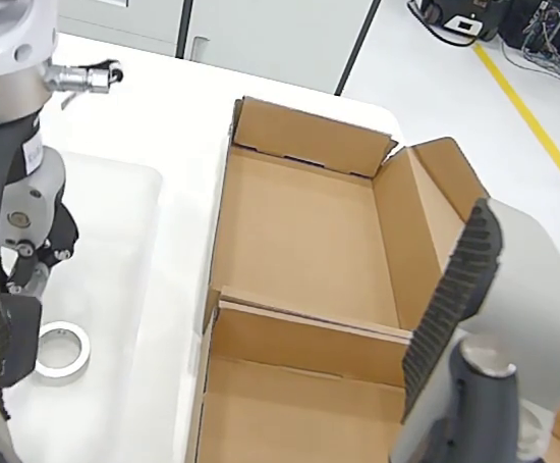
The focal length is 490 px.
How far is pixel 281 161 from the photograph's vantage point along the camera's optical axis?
653mm

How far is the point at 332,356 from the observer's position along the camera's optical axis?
0.433 meters

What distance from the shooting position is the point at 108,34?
101.9cm

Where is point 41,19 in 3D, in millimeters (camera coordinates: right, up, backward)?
(-98, 86, -189)

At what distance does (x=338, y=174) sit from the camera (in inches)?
26.41

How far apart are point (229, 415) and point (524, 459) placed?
1.136 feet

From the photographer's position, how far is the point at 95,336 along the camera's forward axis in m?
0.408

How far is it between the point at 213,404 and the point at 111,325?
111mm

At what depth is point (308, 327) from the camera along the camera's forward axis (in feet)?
1.327

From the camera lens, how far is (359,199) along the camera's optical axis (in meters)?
0.650

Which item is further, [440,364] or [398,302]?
[398,302]

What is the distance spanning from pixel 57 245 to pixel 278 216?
33.1cm

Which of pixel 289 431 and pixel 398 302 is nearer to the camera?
pixel 289 431

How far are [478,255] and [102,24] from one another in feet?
3.603

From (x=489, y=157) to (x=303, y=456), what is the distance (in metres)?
2.346

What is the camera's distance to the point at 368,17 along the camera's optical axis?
1.001m

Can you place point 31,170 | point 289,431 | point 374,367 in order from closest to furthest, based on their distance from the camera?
point 31,170 < point 289,431 < point 374,367

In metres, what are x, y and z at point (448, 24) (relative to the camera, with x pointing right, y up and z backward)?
(1.148, 1.434, -3.427)

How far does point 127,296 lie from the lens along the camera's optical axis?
44.4cm

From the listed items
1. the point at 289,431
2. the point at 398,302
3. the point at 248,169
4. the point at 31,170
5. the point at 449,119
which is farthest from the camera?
the point at 449,119

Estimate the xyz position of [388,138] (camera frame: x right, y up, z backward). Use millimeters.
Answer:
(138, 124, -660)

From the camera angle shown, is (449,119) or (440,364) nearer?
(440,364)

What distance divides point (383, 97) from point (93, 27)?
1854 mm
